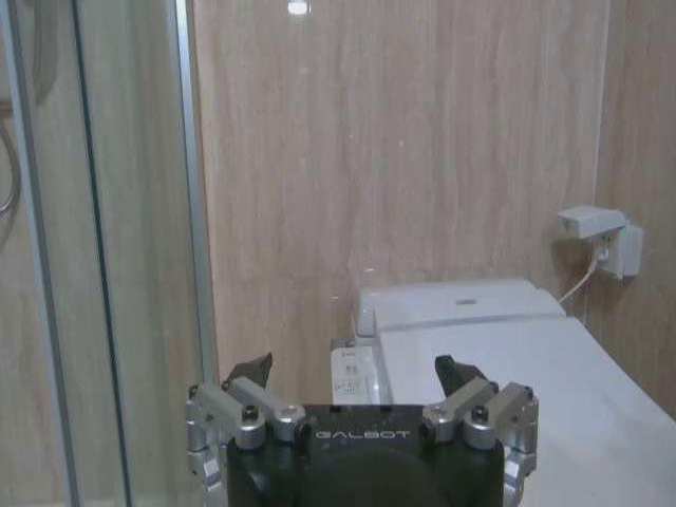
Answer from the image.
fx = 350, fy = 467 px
How far is the point at (x=518, y=109) from me, looking through this camera (cm)? -> 88.4 cm
How far is the point at (x=652, y=164) from me, looking through this camera (cm)? -> 77.2 cm
How far is the point at (x=343, y=50) from me, looking through this camera (cm)? -> 83.4 cm
How far is the point at (x=493, y=92) from me, looking through this camera (cm)? -> 87.3 cm
How far is the point at (x=588, y=340) from me, looking through this camera (cm)? -> 58.9 cm
How far is the point at (x=357, y=152) from me, looking through this camera (cm)? -> 86.9 cm
